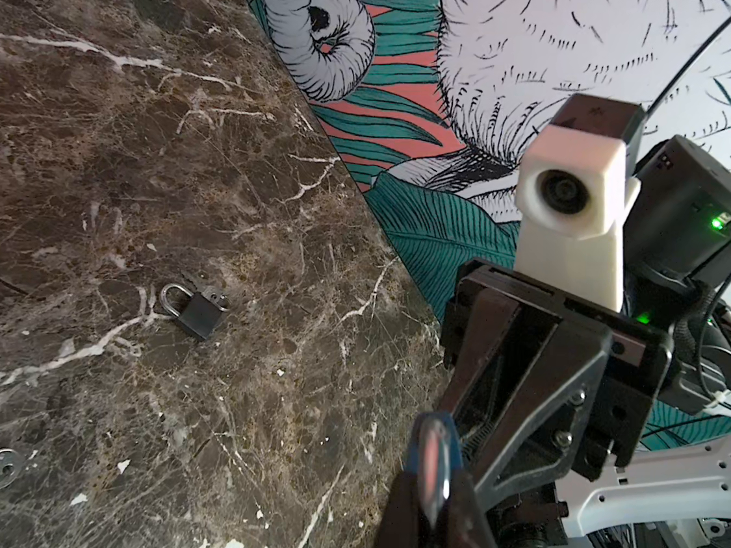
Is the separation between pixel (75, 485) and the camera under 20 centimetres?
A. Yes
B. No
B.

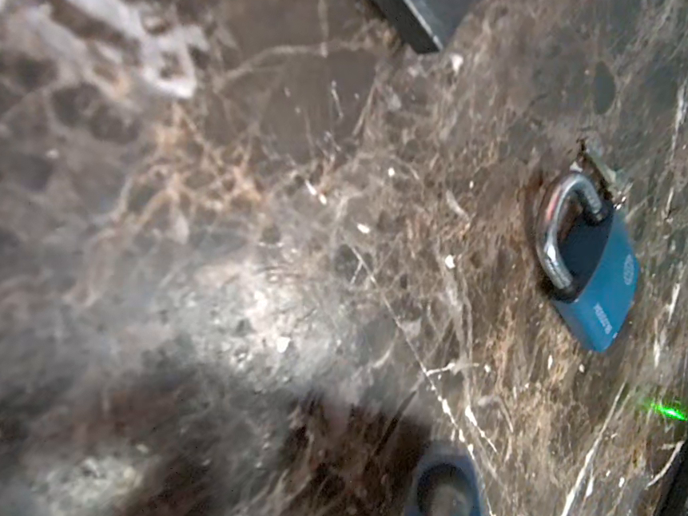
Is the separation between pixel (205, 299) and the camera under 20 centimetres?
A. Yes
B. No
A.

